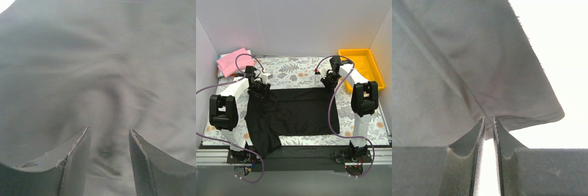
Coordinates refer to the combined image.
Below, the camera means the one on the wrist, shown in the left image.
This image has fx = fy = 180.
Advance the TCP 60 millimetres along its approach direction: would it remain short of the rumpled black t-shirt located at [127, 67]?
yes
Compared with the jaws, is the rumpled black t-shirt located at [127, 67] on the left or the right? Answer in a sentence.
In the photo, the rumpled black t-shirt located at [127, 67] is found to the right of the gripper.
